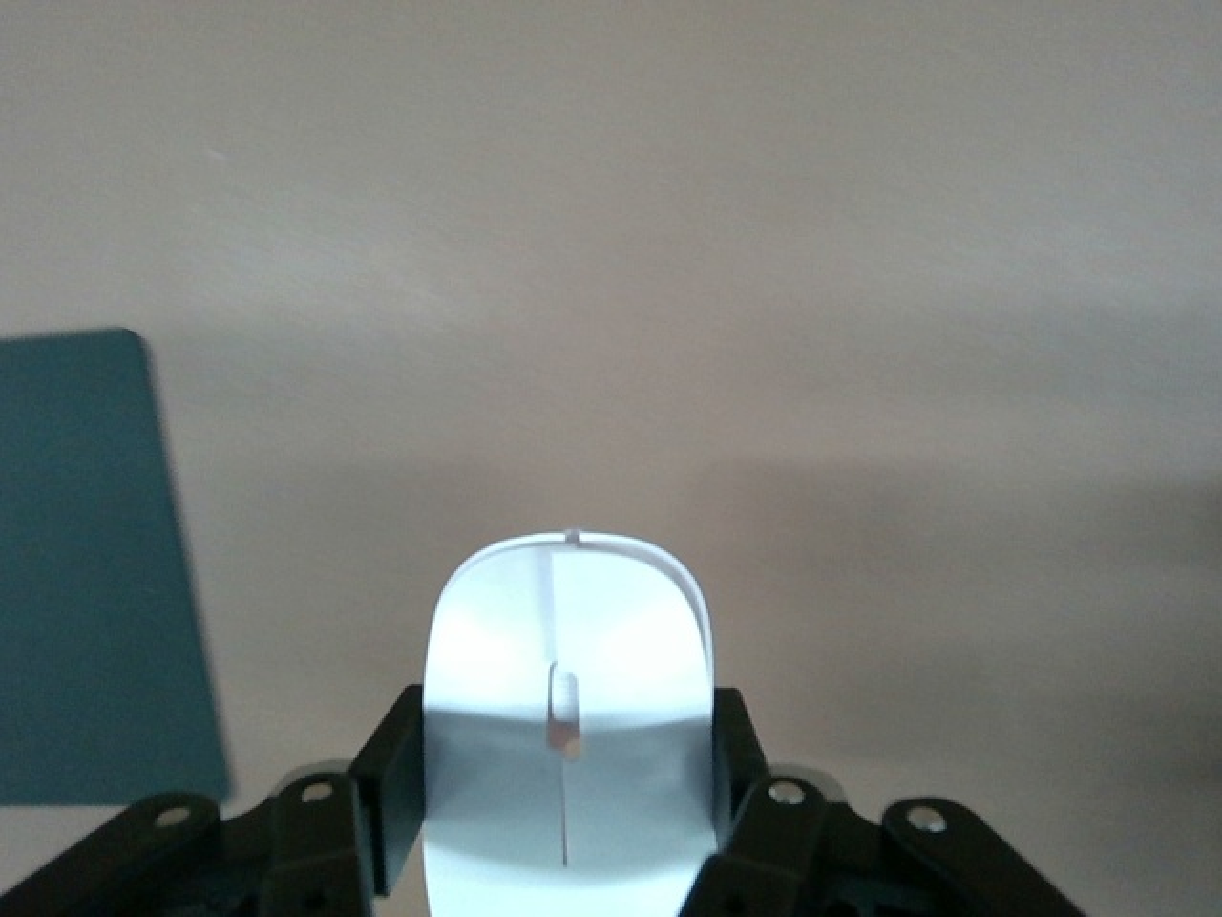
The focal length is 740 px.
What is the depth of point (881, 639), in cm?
27.5
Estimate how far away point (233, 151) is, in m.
0.266
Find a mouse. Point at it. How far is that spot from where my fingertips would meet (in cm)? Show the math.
Where the fingertips would meet: pixel (570, 746), depth ≈ 16.4 cm
Mouse: pixel (569, 639), depth ≈ 13.2 cm
Ahead = object depth − fingertip depth = 13.2 − 16.4 = -3.2 cm
Right of the fingertips ≈ 0.2 cm
Down from the fingertips ≈ -3.2 cm
Straight-line distance = √(ahead² + right² + down²) = √((-3.2)² + 0.2² + (-3.2)²) = 4.5 cm
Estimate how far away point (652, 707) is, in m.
0.132
